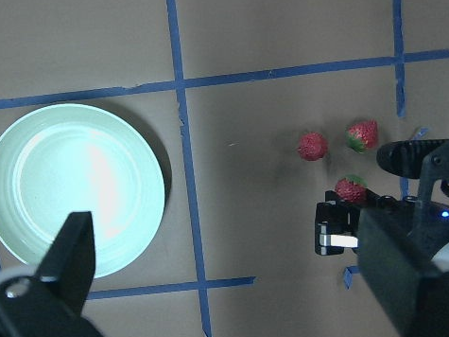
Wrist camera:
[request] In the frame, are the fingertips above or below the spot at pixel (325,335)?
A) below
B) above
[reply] B
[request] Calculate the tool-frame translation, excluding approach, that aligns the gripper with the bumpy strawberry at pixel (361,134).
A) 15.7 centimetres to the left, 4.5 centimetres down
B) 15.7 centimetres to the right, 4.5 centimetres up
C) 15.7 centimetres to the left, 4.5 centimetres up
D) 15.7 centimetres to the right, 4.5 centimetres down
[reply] D
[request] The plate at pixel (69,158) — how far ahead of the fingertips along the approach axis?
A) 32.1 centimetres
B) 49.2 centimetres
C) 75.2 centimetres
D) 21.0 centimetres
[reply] A
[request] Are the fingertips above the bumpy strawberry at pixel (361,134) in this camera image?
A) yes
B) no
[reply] B
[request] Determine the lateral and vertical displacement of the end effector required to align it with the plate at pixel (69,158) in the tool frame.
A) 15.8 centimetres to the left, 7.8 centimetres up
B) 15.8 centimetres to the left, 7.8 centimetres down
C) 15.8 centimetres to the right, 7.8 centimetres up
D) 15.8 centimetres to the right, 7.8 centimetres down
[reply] B
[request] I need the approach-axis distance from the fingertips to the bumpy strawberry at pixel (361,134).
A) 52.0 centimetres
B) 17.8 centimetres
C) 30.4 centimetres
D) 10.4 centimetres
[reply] C
